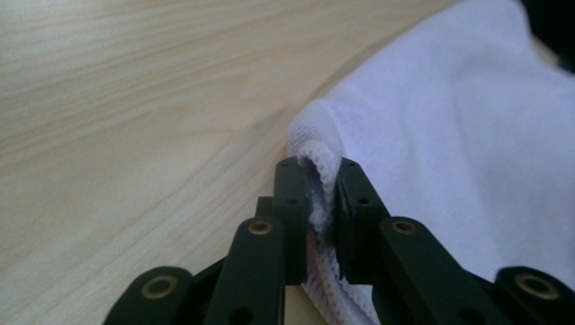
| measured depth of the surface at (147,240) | 10.1 centimetres |
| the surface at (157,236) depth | 10.3 centimetres |
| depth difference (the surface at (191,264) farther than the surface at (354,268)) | 2.3 centimetres |
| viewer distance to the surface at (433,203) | 16.2 centimetres |
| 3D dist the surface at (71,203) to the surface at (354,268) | 9.3 centimetres |
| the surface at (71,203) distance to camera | 9.7 centimetres |
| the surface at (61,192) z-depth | 9.8 centimetres |
